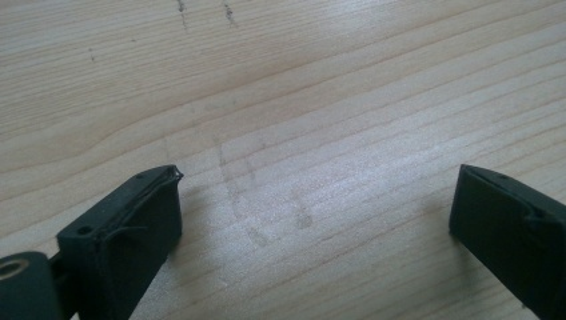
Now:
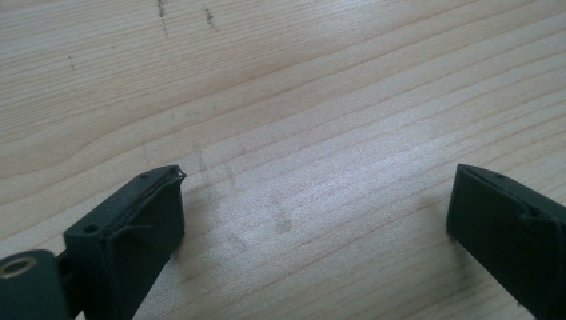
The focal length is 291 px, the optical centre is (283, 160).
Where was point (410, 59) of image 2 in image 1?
[430, 58]
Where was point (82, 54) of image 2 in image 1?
[102, 46]
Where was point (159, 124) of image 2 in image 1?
[179, 118]
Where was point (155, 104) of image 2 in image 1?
[175, 98]
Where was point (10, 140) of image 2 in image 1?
[31, 130]
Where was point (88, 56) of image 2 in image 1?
[109, 49]
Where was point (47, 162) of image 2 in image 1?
[67, 152]
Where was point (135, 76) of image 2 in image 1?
[155, 70]
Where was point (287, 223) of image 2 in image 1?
[308, 219]
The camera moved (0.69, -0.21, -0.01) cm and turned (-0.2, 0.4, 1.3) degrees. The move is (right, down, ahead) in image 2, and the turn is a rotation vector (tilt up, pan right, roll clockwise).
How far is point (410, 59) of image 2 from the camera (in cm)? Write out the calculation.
In image 1: (430, 58)
Lens distortion: small
Without the rotation = (430, 58) rotated by (0.2, -0.4, -1.3) degrees = (425, 54)
Parallax in x = 425 - 410 = 15 px
Pixels from centre = 425 - 283 = 142 px
Depth = (focal length * move right - pixels from centre * move ahead) / parallax = (291 * 0.69 - 142 * (-0.01)) / 15 = (200.79 - (-1.42)) / 15 = 202.21 / 15 = 13.5 cm
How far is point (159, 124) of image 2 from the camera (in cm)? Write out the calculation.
In image 1: (179, 118)
Lens distortion: small
Without the rotation = (179, 118) rotated by (0.2, -0.4, -1.3) degrees = (176, 119)
Parallax in x = 176 - 159 = 17 px
Pixels from centre = 176 - 283 = -107 px
Depth = (focal length * move right - pixels from centre * move ahead) / parallax = (291 * 0.69 - (-107) * (-0.01)) / 17 = (200.79 - 1.07) / 17 = 199.72 / 17 = 11.7 cm
